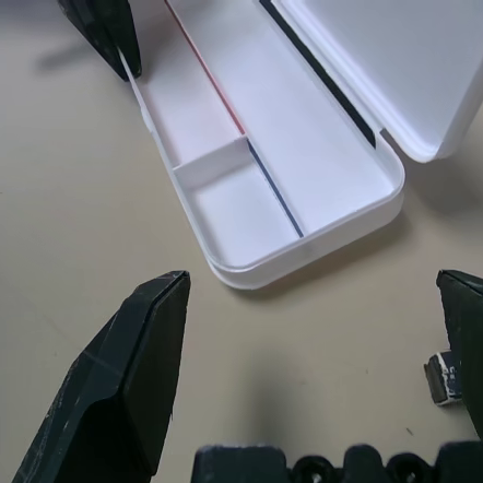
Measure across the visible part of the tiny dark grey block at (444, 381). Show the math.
Physical span ≈ 1.6 cm
Endpoints: (437, 353), (449, 402)
Span in the image = √((449 − 437)² + (402 − 353)²) = 50 px
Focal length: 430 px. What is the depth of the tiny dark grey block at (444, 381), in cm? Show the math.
Depth = focal length × physical span / span in the image = 430 × 1.6 / 50 = 13.8 cm
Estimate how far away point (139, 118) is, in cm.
24.2
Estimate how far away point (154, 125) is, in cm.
22.4
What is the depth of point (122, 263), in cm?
19.4
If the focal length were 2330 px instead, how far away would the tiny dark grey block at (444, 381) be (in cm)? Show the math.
Depth = focal length × physical span / span in the image = 2330 × 1.6 / 50 = 74.6 cm
